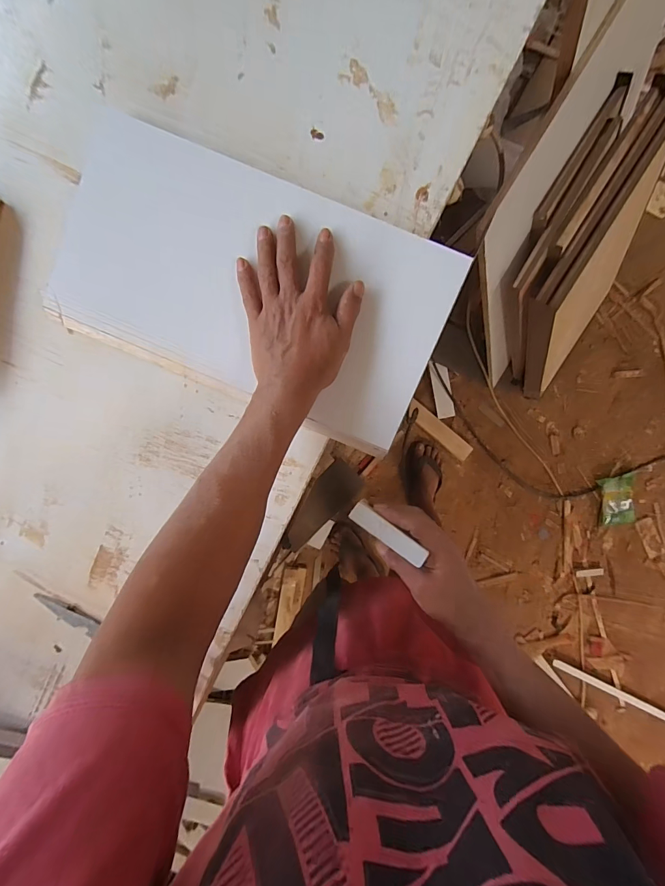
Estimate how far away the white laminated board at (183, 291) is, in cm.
36.8
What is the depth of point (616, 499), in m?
1.125
